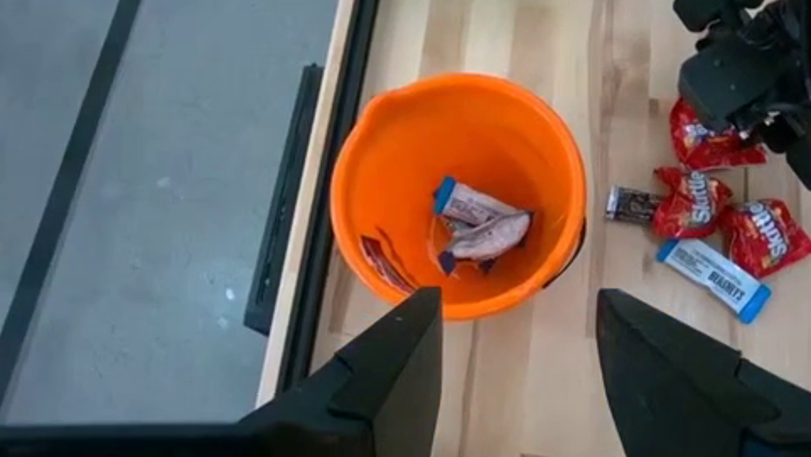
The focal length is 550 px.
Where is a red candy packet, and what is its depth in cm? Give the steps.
Position in the image: (768, 241)
Endpoints: (748, 203), (781, 269)
Size in pixels = sqrt((781 - 748)**2 + (269 - 203)**2) = 74 px
Physical size ~ 6.0 cm
Depth = focal length * physical size / size in pixels = 550 * 6.0 / 74 = 44.6 cm
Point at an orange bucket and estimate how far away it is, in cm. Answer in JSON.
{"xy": [464, 127], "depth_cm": 41.0}
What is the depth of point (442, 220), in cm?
46.0
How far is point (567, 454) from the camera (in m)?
0.430
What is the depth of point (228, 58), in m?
1.541
